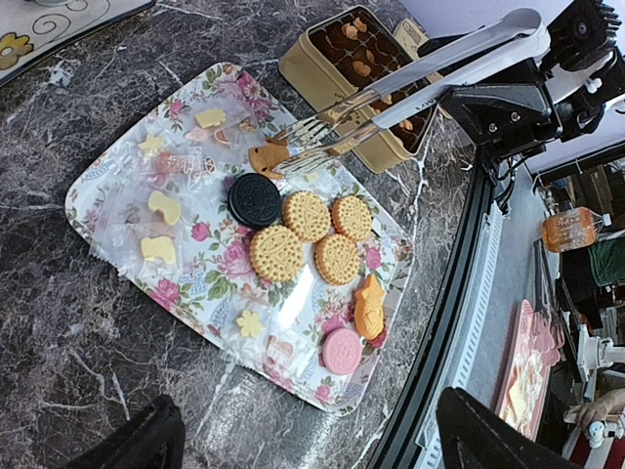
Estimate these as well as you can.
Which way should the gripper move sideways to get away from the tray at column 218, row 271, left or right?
Right
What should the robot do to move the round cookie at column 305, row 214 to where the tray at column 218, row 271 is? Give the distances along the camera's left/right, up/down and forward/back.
6.7 cm to the left, 4.6 cm down, 4.6 cm back
